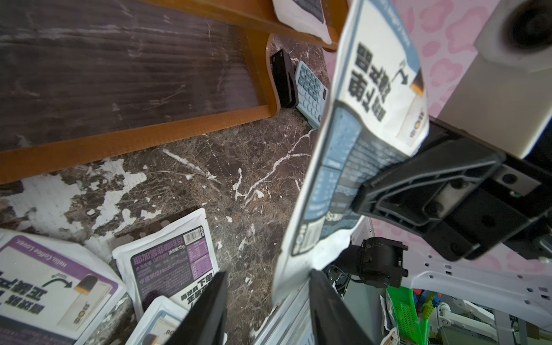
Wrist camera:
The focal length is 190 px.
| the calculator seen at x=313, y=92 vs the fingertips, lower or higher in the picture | higher |
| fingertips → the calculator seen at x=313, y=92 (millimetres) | 440 |
